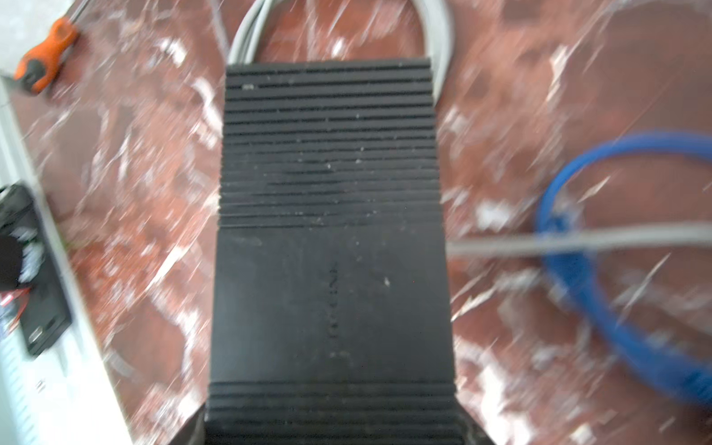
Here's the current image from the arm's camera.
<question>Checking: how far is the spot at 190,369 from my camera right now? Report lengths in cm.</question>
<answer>~23.7 centimeters</answer>
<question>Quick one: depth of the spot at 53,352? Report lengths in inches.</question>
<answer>~11.1 inches</answer>
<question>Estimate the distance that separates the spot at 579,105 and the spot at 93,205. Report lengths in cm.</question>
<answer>~43.5 centimeters</answer>
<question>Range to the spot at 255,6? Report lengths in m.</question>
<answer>~0.265 meters</answer>
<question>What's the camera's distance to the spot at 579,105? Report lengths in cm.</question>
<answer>~19.9 centimeters</answer>
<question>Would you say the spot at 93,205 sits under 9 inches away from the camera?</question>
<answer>no</answer>
